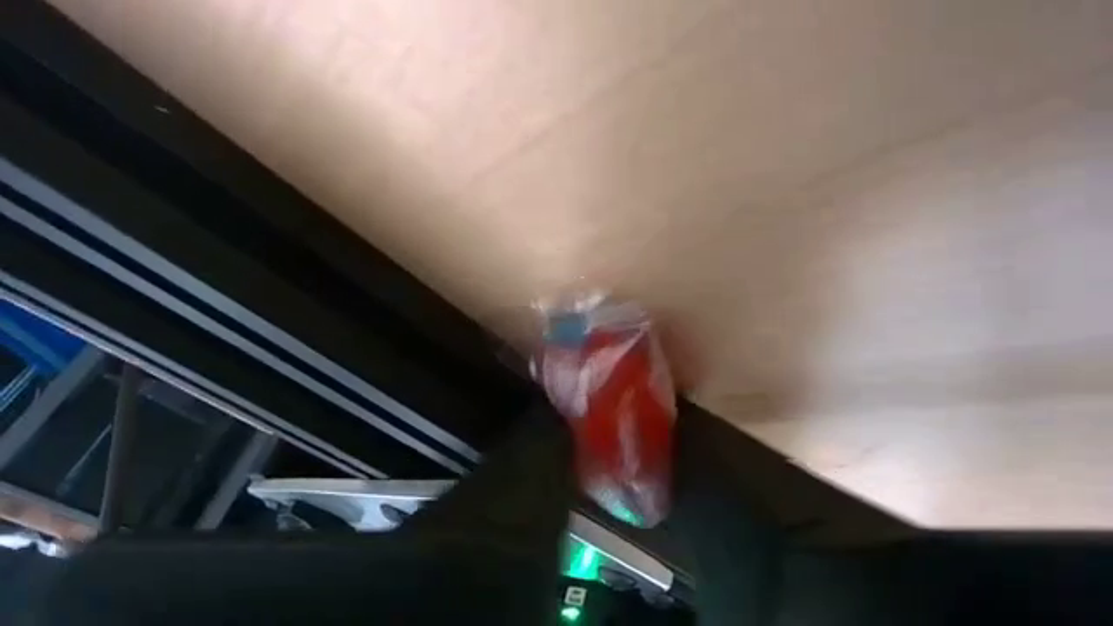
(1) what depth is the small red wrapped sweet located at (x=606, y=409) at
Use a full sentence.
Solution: In camera coordinates, the small red wrapped sweet located at (x=606, y=409) has a depth of 0.080 meters.
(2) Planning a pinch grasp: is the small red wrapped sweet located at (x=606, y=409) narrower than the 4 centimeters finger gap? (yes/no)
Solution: yes
